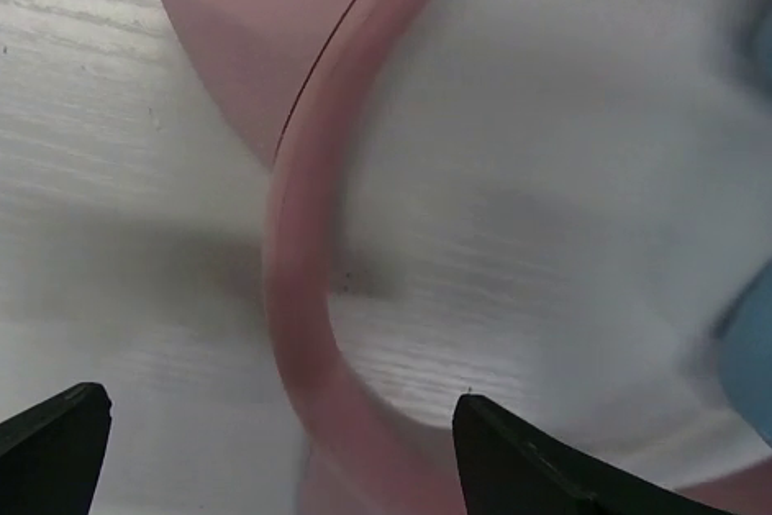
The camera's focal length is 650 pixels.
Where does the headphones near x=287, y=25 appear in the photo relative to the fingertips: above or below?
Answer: above
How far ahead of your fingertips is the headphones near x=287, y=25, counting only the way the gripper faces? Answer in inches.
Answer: 2.7
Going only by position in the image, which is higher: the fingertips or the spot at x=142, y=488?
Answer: the fingertips
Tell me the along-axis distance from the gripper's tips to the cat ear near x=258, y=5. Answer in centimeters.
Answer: 7.0
